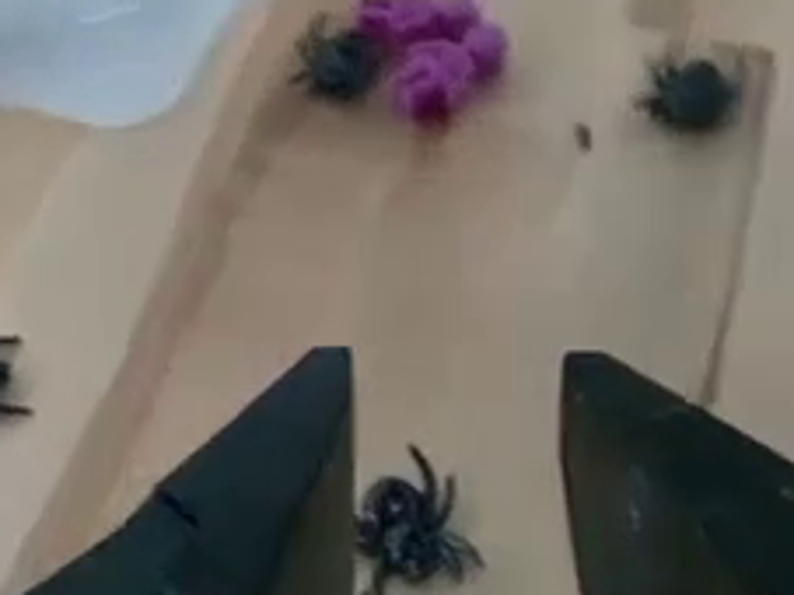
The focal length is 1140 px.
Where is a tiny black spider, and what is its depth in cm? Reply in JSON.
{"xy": [337, 54], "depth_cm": 31.7}
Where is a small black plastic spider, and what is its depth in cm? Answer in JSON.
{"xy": [414, 547], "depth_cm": 22.8}
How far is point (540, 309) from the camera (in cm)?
26.4
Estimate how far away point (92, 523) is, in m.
0.239
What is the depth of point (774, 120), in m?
0.294
